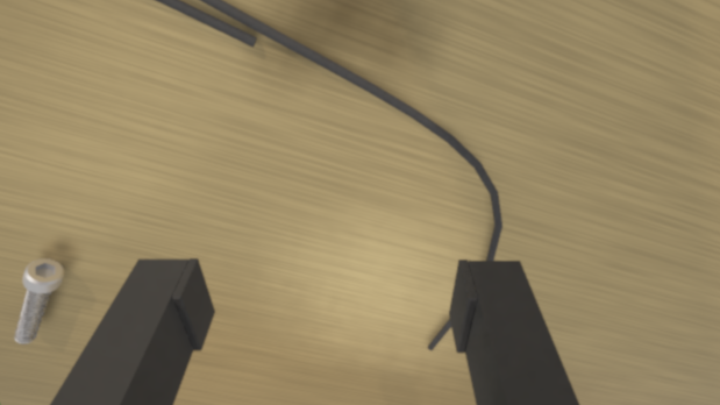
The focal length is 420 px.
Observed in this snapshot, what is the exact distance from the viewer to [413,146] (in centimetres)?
20.7

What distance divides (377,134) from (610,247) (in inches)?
6.20

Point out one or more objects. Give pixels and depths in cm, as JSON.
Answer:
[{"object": "bolt", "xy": [37, 295], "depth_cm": 24.7}]

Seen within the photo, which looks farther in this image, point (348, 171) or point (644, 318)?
point (644, 318)

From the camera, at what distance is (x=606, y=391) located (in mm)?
347

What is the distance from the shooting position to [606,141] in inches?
8.16

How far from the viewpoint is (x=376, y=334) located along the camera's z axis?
0.976ft

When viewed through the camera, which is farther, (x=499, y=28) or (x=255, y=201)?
(x=255, y=201)

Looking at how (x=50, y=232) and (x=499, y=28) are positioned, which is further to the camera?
(x=50, y=232)

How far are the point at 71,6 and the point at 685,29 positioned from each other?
0.249 metres

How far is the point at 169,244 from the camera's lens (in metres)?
0.244

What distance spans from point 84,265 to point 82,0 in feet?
0.515

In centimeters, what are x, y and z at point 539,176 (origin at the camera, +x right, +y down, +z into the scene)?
(9.2, -1.4, 21.9)

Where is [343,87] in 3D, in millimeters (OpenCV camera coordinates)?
(-7, -51, 189)

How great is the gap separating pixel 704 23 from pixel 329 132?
163 millimetres

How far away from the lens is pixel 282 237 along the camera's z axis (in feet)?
0.794

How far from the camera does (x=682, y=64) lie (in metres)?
0.185

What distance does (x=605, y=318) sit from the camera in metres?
0.290
